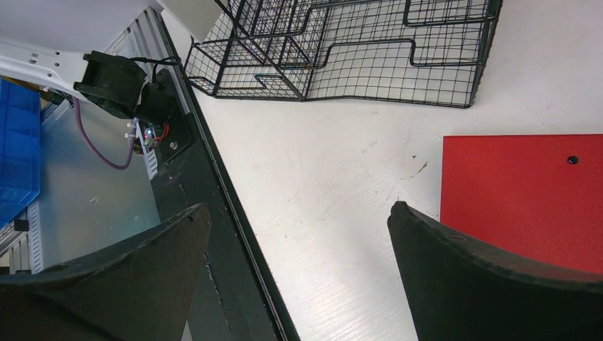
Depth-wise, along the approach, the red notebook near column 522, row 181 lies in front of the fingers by 10.0 centimeters.
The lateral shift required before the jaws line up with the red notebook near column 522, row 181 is 21.4 centimeters right.
